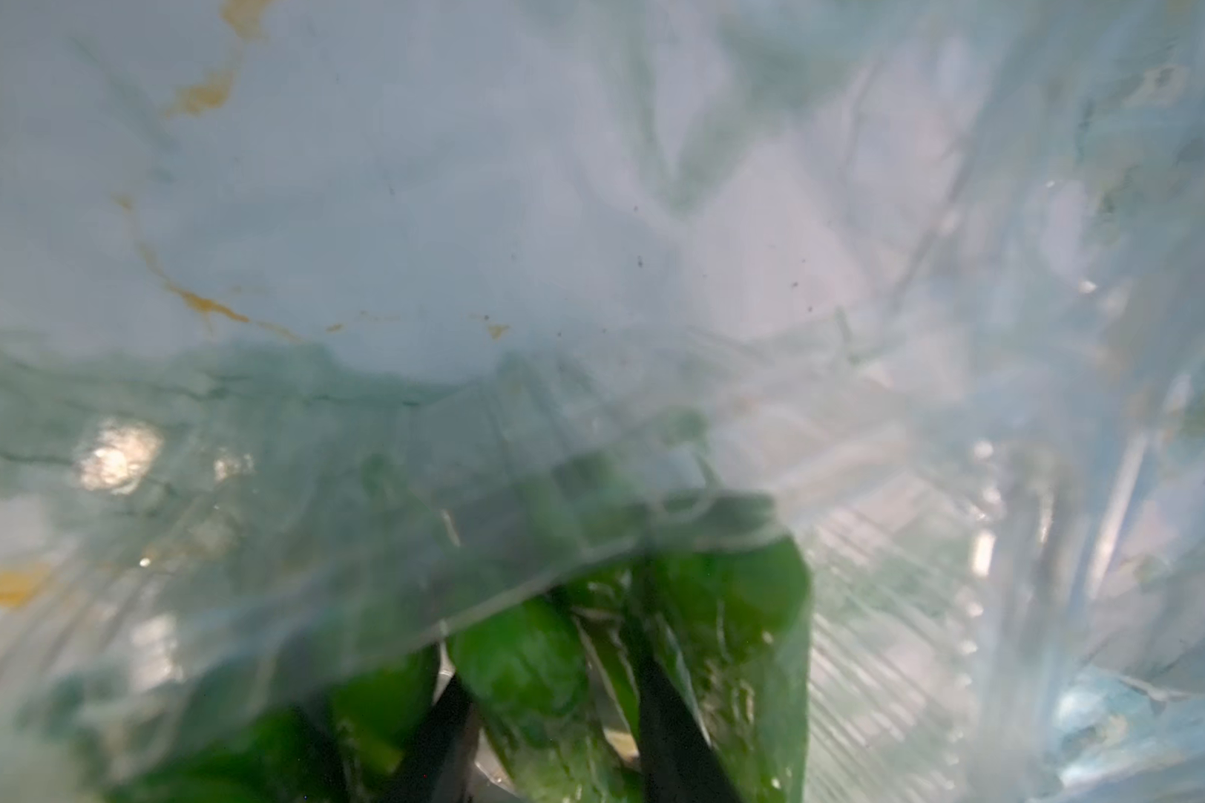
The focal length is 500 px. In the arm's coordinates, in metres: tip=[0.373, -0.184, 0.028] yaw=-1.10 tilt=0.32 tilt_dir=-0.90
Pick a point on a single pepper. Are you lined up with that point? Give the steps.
Single pepper: pixel (518, 675)
Where the gripper would land: (546, 692)
Gap right in the picture ≈ -0.008 m
Gap up in the picture ≈ 0.015 m
Picture right, in the arm's axes = (cos(yaw), sin(yaw)) = (cos(-1.10), sin(-1.10)) = (0.454, -0.891)
Picture up, in the arm's axes = (-sin(yaw), cos(yaw)) = (0.891, 0.454)
Move = gap right × picture right + gap up × picture up = -0.008 × (0.454, -0.891) + 0.015 × (0.891, 0.454) = (0.010, 0.014) m
Goal = tip + move = (0.373, -0.184) + (0.010, 0.014) = (0.383, -0.170) m
Distance to move = √(0.010² + 0.014²) = 0.017 m
Lined up (within 0.02 m)? 0.017 < 0.02, so yes
